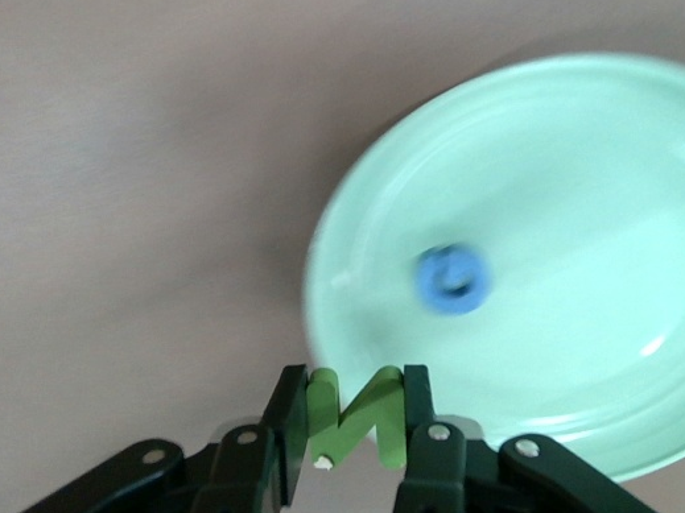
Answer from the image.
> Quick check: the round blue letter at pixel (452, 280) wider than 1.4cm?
yes
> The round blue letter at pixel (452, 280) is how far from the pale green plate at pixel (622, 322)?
8.1cm
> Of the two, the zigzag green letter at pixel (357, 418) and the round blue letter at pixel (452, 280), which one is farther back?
the round blue letter
